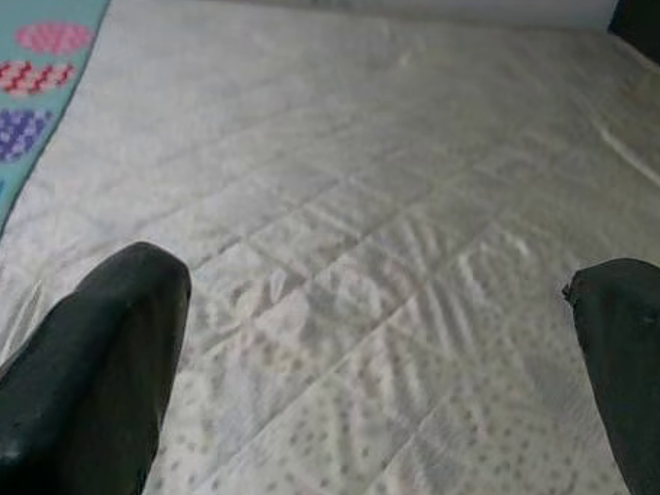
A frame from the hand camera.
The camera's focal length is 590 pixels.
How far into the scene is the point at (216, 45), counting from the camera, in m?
1.115 metres, roughly.
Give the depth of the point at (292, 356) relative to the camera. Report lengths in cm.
I'd say 56.2 centimetres.
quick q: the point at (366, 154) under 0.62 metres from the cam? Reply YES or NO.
NO
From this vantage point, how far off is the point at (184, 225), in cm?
About 69.5 centimetres.
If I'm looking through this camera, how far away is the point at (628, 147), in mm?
1018 millimetres or so.
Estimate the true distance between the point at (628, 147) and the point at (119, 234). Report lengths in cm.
Approximately 84.5 centimetres.
